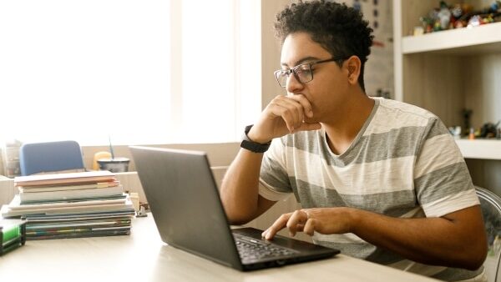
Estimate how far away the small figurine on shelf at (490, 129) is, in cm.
251.6
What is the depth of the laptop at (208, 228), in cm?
107.7
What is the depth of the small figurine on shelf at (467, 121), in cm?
288.3
